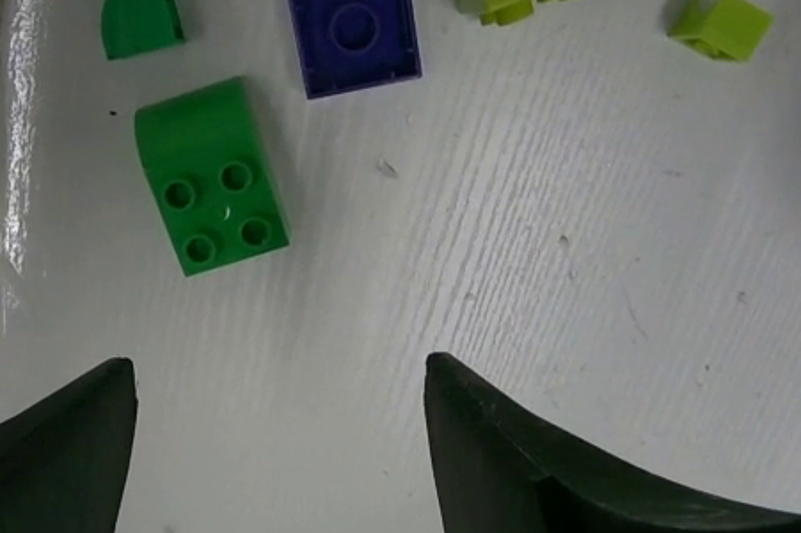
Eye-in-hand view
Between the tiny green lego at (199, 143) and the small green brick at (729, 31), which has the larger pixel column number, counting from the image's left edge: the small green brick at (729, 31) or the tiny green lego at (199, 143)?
the small green brick

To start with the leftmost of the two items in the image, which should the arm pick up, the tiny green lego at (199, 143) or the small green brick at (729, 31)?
the tiny green lego

